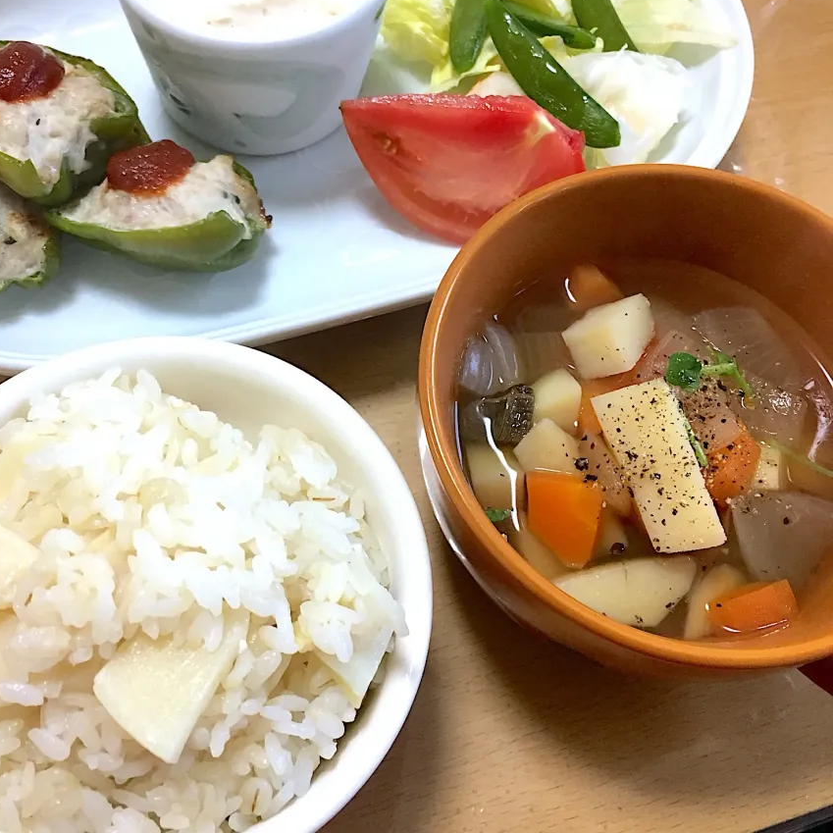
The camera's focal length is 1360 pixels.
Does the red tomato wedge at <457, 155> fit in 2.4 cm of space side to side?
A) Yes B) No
B
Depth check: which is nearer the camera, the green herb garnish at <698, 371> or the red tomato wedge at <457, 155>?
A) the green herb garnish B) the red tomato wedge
A
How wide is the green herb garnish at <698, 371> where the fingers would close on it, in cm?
1.1 cm
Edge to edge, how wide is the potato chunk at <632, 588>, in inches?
0.6 in
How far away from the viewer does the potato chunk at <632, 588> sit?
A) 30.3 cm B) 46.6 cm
A
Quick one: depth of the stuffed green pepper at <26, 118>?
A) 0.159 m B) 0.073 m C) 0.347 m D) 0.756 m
C
